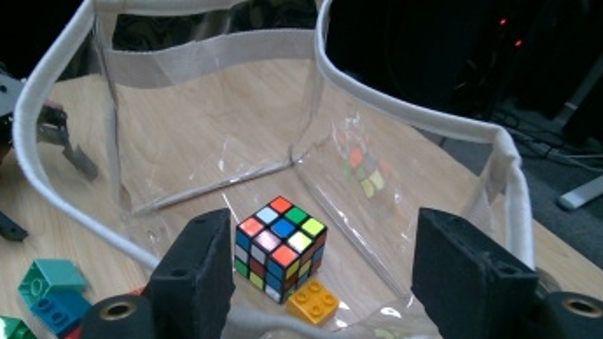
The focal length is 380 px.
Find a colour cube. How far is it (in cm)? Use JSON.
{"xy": [280, 235], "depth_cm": 30.3}
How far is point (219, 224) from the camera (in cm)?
9.2
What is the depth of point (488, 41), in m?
1.690
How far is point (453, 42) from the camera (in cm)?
150.7
